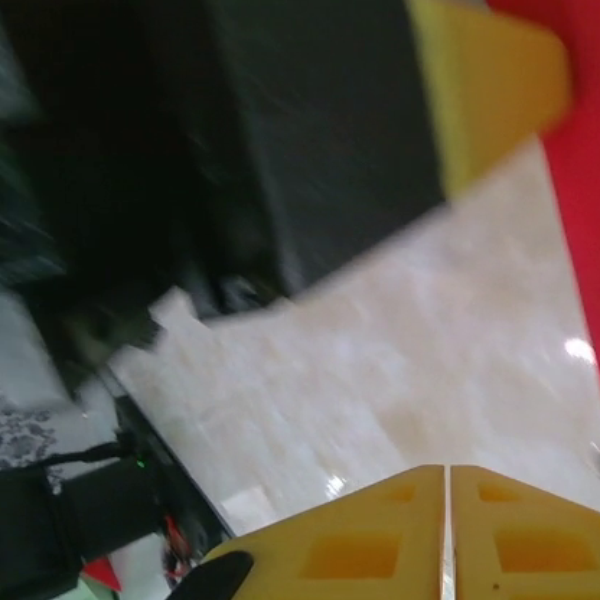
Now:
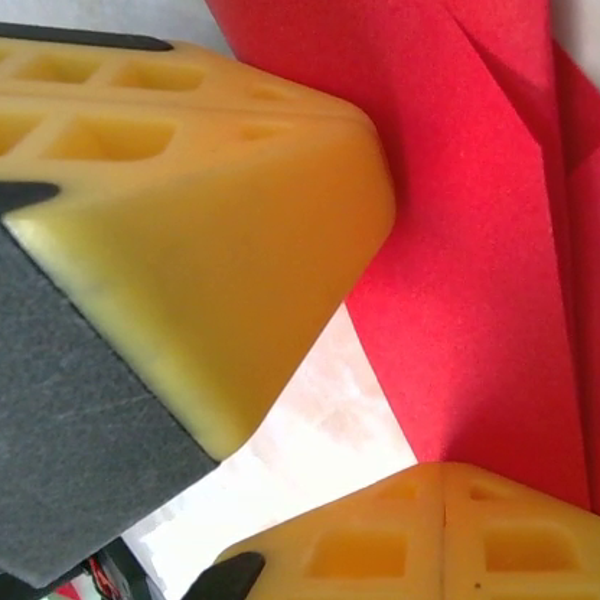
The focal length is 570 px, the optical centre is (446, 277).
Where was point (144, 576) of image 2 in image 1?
[221, 528]
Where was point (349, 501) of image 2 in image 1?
on the gripper
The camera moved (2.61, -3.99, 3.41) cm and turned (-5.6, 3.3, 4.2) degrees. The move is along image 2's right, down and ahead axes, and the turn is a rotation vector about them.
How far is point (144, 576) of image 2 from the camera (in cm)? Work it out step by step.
Match in image 1: (221, 528)
Lens distortion: small
Corrected for the turn = (221, 528) rotated by (5.6, -3.3, -4.2) degrees = (209, 485)
Parallax in y = 485 - 576 = -91 px
Pixels from centre = 485 - 277 = 208 px
Depth = (focal length * move down - pixels from centre * move ahead) / parallax = (570 * (-3.99) - 208 * 3.41) / (-91) = (-2274.3 - 709.28) / (-91) = -2983.58 / (-91) = 32.8 cm
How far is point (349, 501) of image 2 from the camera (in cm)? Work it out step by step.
Match in image 1: it moves with the camera, so can't triangulate
Depth by eye ≈ 7.7 cm
